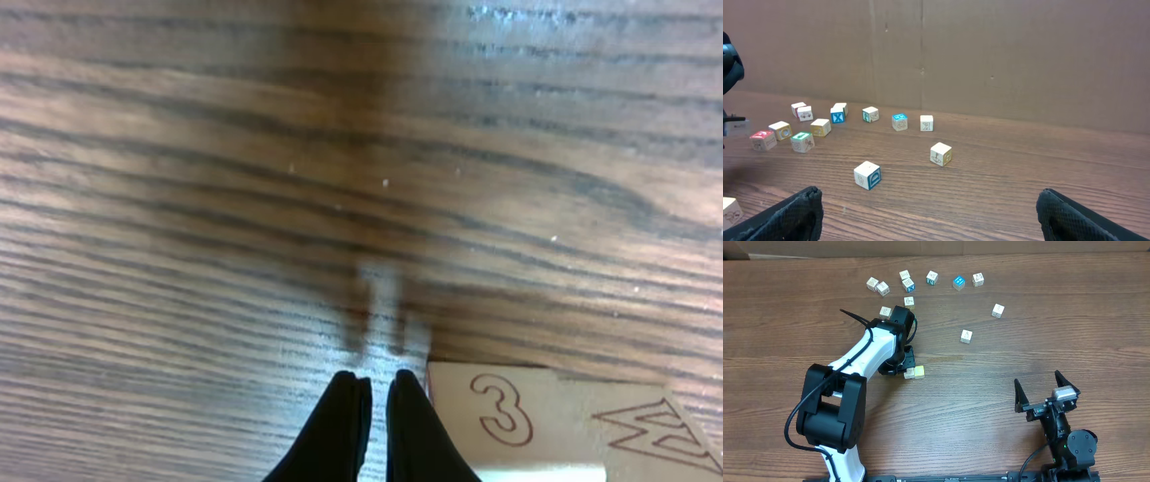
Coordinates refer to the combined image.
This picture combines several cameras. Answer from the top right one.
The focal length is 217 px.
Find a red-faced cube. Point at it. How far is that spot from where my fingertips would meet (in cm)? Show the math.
Where the fingertips would meet: at (933, 199), depth: about 9.5 cm
Red-faced cube: at (763, 139), depth: about 42.7 cm
Ahead = object depth - fingertip depth = 42.7 - 9.5 = 33.2 cm
Right of the fingertips: about -34.0 cm
Down from the fingertips: about 0.5 cm
Total distance = sqrt(ahead^2 + right^2 + down^2) = sqrt(33.2^2 + (-34.0)^2 + 0.5^2) = 47.5 cm
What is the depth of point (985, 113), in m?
0.621
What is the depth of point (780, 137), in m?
0.471
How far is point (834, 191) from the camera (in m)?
0.345
